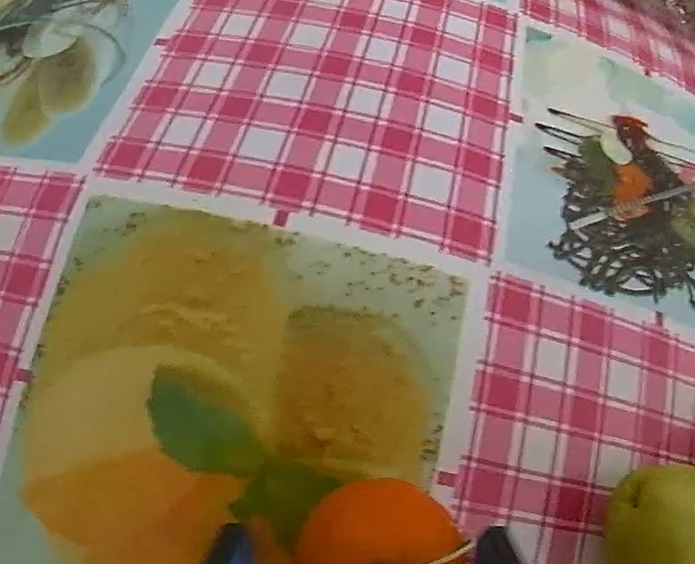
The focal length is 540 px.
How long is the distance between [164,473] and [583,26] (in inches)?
9.54

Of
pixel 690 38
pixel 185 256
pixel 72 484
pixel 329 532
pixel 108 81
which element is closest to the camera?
pixel 329 532

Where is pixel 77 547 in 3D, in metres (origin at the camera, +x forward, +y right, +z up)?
(0.112, -0.071, -0.065)

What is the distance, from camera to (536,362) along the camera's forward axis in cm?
14.6

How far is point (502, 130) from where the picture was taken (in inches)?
6.96

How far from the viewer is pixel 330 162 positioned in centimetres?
16.3

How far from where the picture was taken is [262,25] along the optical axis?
0.603 ft

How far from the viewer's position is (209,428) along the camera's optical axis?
0.129m

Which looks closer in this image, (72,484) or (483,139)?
(72,484)

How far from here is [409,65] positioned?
0.183m

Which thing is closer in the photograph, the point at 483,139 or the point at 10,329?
the point at 10,329

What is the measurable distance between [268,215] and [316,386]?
5.1cm

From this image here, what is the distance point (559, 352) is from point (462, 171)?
0.210ft

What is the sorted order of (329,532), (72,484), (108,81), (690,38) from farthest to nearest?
(690,38) > (108,81) > (72,484) > (329,532)

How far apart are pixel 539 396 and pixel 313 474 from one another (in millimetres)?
67

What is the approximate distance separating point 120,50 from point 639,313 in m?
0.203

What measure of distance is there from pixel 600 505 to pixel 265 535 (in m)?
0.095

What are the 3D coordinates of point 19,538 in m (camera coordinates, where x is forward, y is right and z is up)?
(0.111, -0.089, -0.063)

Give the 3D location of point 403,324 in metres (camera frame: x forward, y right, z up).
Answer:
(0.145, 0.015, -0.011)

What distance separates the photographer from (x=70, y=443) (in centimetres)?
12.3

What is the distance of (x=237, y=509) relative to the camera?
4.79 inches

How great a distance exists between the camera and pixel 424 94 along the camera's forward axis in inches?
7.01

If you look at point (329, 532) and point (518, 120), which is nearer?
point (329, 532)
